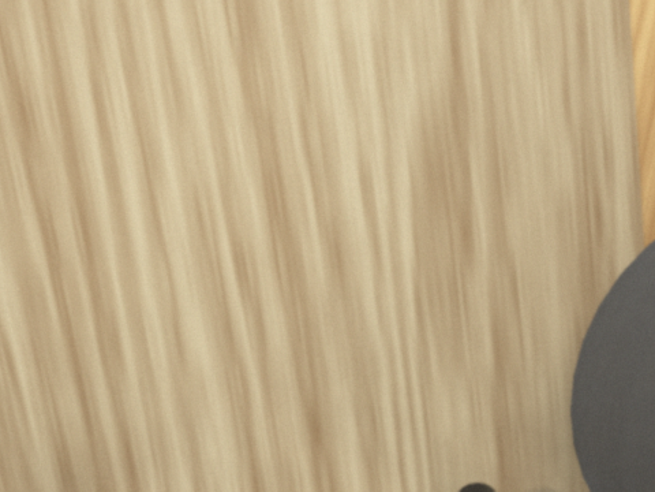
Distance of the spot at pixel (103, 491) from the lens, in inches? Use a full sentence. -> The estimated depth of the spot at pixel (103, 491) from the camera is 5.3 in.
What's the camera's distance to the spot at pixel (550, 353), in inches? Use a full sentence. -> Along the camera's viewing axis, the spot at pixel (550, 353) is 5.3 in out.
The spot at pixel (231, 308) from the spot at pixel (343, 100), distance, in inches? Use a full sentence. -> The distance separating the spot at pixel (231, 308) and the spot at pixel (343, 100) is roughly 1.8 in.
Are the camera and the spot at pixel (467, 88) separated by more than 3.7 in? True or false? -> true
How far away from the viewer does the spot at pixel (231, 308) sit, in inches? Use a full sentence. -> The spot at pixel (231, 308) lies at roughly 5.1 in from the camera.
